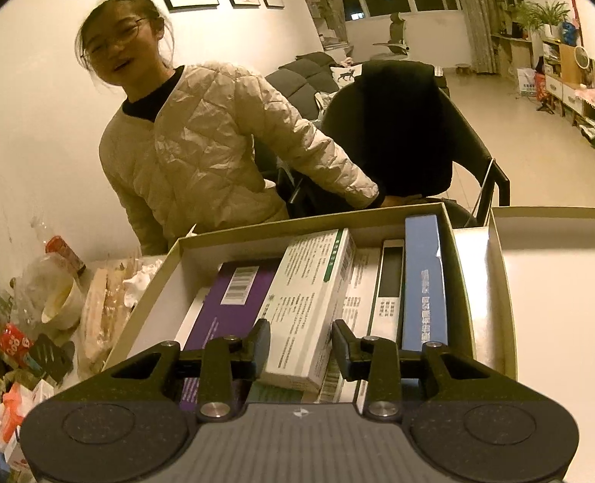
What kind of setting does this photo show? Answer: It shows an indoor room that looks like a home living area.
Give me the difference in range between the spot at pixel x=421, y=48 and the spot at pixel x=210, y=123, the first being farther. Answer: About 2.61 m.
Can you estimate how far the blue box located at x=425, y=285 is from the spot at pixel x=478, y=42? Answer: About 4.69 m.
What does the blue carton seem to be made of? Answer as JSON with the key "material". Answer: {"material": "cardboard"}
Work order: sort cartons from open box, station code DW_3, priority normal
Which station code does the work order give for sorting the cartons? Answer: The work order gives the station code DW_3.
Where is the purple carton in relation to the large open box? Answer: inside the open box
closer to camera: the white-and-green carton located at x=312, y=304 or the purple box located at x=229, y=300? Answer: The white-and-green carton.
